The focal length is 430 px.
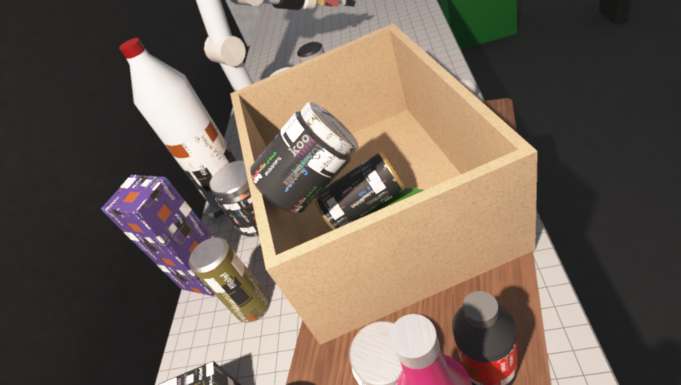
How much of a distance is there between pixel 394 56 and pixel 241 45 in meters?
0.30

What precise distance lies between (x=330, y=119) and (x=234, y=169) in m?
0.23

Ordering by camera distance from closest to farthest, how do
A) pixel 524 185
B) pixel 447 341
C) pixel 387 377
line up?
pixel 387 377, pixel 524 185, pixel 447 341

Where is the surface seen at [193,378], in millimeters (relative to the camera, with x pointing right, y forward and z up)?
(-164, 487, -209)

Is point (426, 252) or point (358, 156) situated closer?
point (426, 252)

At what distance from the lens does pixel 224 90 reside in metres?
1.34

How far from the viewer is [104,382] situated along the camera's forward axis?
0.65m

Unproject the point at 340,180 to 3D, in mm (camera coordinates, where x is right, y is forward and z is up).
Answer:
(-1, 632, 17)

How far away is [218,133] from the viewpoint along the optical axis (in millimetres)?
743

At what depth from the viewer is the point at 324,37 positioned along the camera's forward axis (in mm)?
1190

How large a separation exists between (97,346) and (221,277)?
0.28 m

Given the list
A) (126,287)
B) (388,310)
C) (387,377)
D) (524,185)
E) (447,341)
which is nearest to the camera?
(387,377)

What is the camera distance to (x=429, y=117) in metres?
0.72

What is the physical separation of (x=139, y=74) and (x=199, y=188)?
221 mm

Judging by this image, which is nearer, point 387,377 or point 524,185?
point 387,377

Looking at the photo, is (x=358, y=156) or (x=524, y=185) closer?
(x=524, y=185)

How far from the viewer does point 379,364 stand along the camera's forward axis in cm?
41.5

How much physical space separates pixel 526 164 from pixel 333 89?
1.343 ft

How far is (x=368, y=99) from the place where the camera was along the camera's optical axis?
0.80 meters

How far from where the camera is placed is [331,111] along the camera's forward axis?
795 mm

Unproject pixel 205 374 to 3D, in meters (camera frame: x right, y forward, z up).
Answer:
(-0.151, 0.487, -0.204)

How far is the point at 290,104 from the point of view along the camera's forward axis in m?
0.76

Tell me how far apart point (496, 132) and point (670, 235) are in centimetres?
99.1
